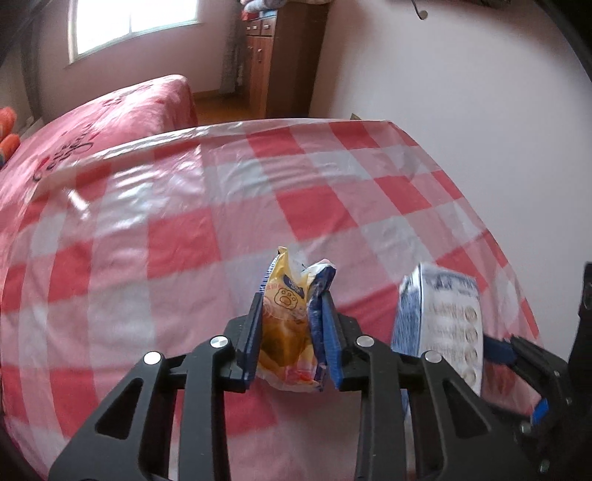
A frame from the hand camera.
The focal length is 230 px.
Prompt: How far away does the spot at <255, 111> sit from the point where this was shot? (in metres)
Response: About 1.467 m.

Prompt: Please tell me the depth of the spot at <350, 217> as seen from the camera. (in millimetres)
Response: I'd estimate 192 mm.

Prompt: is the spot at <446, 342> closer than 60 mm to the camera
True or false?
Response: false

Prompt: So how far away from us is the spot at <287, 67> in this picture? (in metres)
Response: About 1.061 m from the camera.

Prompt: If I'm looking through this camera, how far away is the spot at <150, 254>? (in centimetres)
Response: Its depth is about 14.5 cm.

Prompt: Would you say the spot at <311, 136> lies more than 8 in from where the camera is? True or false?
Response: true

